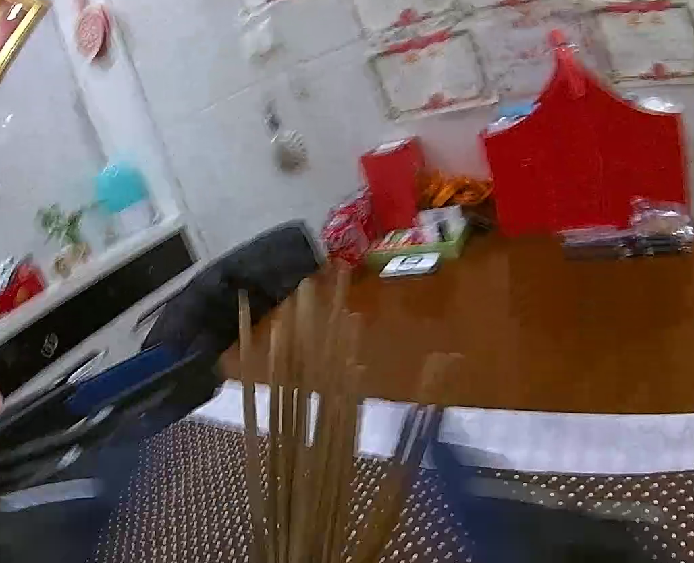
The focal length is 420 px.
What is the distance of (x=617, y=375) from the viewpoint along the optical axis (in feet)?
1.188

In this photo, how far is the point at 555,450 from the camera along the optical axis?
1.010 ft

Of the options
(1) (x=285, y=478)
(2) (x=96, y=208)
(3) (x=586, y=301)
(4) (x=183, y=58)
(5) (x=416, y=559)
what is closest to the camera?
(1) (x=285, y=478)

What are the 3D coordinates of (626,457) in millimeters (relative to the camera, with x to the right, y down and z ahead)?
(242, 140, 270)

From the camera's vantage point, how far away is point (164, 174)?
1.363m

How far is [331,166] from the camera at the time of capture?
110.2 cm

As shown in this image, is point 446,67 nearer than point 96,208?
Yes

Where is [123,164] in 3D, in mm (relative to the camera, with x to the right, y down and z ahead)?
(-825, -458, 1364)

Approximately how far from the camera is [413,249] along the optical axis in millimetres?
791

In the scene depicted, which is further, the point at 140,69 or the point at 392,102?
the point at 140,69

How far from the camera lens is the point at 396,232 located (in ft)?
3.030

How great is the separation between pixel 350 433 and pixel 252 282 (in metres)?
0.702

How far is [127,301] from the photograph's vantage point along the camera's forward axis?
1218 millimetres

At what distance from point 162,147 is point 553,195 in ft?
4.109

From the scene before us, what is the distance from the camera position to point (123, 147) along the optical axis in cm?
138.3

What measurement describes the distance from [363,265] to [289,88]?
561mm

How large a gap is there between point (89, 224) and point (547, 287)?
1.400 meters

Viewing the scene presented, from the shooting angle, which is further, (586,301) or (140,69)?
(140,69)

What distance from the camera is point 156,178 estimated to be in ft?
4.545

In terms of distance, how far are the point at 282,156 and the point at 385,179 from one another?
0.390m

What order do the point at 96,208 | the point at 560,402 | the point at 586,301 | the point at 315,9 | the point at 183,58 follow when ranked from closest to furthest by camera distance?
the point at 560,402 → the point at 586,301 → the point at 315,9 → the point at 183,58 → the point at 96,208

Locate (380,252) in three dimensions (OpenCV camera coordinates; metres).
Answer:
(0.066, -0.057, 0.820)

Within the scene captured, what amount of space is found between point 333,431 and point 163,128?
142.0cm
